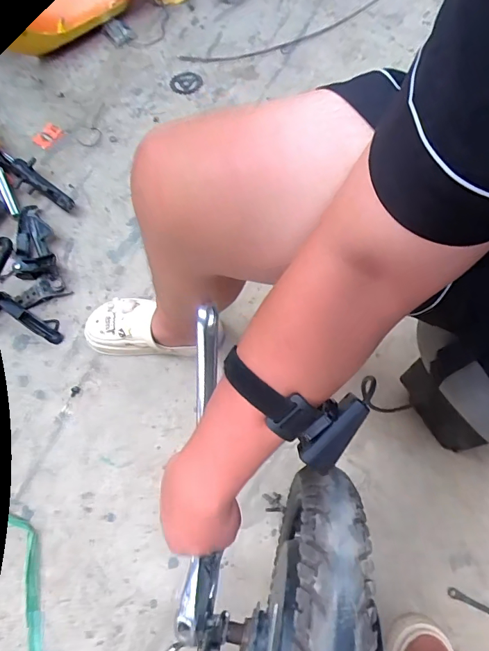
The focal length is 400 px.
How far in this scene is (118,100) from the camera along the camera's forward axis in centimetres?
106.1

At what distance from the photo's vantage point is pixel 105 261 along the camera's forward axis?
0.904 m

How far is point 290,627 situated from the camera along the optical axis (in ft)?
1.192

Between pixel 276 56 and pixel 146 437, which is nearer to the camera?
pixel 146 437

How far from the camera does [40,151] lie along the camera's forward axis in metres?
1.012

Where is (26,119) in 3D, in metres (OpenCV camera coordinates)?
(-0.569, -0.540, 1.057)

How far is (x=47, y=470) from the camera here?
74.6cm

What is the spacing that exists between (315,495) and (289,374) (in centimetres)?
17.1

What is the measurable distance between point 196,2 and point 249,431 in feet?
4.477

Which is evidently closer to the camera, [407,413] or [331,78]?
[407,413]

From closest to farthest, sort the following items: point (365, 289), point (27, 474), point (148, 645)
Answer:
1. point (365, 289)
2. point (148, 645)
3. point (27, 474)

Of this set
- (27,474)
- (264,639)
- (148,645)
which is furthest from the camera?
(27,474)

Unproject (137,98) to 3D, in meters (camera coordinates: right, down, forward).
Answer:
(-0.284, -0.604, 1.077)

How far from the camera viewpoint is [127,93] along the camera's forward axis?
1.076m

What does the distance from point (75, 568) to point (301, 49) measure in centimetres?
135.0

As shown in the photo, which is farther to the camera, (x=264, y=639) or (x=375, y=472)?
(x=375, y=472)

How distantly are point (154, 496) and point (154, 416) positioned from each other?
143mm

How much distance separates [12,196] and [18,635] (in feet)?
2.894

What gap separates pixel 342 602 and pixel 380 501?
476mm

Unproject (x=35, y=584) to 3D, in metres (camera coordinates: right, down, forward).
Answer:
(-0.352, 0.437, 0.681)

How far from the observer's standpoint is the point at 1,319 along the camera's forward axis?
0.853 m

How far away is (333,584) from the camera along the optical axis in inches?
12.46

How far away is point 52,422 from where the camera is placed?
777mm
